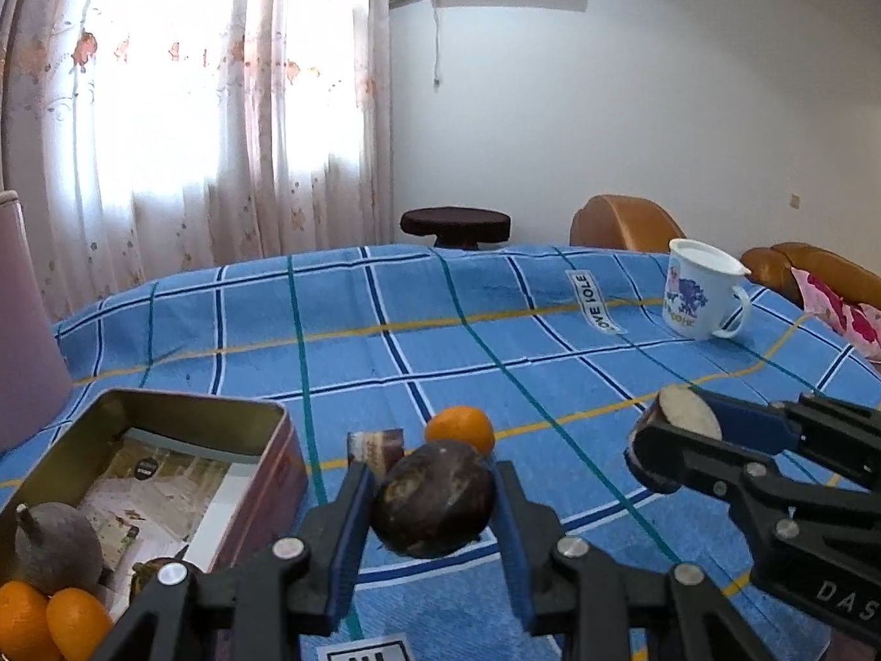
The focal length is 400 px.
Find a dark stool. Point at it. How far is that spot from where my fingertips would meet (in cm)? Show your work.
Where the fingertips would meet: at (430, 476), depth: about 13.1 cm
Dark stool: at (456, 226), depth: about 192.5 cm
Ahead = object depth - fingertip depth = 192.5 - 13.1 = 179.4 cm
Right of the fingertips: about 12.8 cm
Down from the fingertips: about -78.8 cm
Straight-line distance = sqrt(ahead^2 + right^2 + down^2) = sqrt(179.4^2 + 12.8^2 + (-78.8)^2) = 196.4 cm
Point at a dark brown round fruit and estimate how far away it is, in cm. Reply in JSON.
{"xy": [433, 500], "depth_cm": 9.9}
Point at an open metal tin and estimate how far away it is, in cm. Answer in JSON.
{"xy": [197, 401], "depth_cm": 19.7}
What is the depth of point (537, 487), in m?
0.208
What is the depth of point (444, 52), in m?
1.895
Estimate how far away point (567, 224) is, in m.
2.286
